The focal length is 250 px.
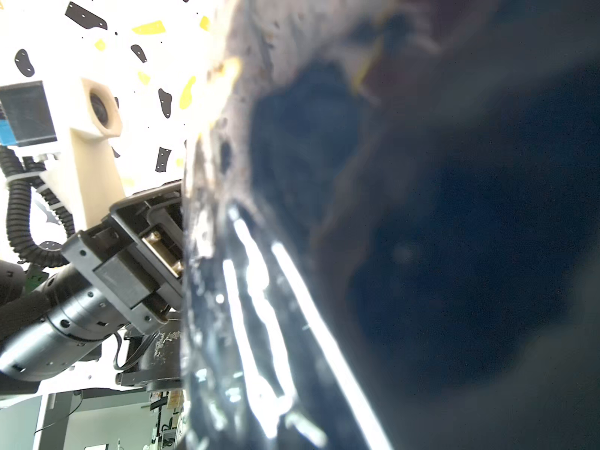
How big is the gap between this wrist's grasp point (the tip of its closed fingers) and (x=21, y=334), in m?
0.186

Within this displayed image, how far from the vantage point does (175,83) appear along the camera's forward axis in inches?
19.34

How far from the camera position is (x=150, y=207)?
0.442 feet

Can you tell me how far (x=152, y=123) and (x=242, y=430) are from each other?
0.570 metres

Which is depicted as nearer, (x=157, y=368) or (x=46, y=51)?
(x=157, y=368)

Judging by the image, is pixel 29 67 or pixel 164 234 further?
pixel 29 67

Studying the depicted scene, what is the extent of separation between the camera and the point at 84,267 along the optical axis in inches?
4.93

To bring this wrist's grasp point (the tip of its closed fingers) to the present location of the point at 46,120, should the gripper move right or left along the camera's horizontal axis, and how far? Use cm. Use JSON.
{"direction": "left", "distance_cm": 13.1}

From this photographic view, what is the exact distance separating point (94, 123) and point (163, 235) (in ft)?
0.257

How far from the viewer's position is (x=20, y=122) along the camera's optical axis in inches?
5.00

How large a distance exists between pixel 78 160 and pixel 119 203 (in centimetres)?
3.7

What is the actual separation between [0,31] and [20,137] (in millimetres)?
492

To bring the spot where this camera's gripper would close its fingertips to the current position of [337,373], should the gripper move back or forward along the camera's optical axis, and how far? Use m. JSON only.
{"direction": "back", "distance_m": 0.021}

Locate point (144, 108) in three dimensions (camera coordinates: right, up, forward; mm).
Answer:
(-310, 217, 490)

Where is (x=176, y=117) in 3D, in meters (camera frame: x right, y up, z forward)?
(-0.256, 0.210, 0.513)

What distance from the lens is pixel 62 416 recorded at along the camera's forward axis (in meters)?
0.702

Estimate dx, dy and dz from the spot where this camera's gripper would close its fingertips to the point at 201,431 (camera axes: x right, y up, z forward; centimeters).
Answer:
(-3.3, -2.3, 0.0)

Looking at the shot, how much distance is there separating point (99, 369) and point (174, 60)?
495mm

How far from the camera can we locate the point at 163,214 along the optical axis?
0.448ft

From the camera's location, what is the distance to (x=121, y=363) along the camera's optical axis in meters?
0.301

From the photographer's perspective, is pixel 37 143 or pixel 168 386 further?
pixel 168 386

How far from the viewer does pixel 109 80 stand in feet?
1.494

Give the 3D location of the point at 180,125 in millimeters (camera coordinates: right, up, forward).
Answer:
(-252, 196, 521)

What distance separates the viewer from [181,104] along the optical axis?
50.8 centimetres

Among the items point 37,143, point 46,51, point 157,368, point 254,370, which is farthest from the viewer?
point 46,51

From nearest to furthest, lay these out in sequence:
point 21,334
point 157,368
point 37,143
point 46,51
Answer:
point 37,143 < point 21,334 < point 157,368 < point 46,51

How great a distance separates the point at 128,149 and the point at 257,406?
57.8 centimetres
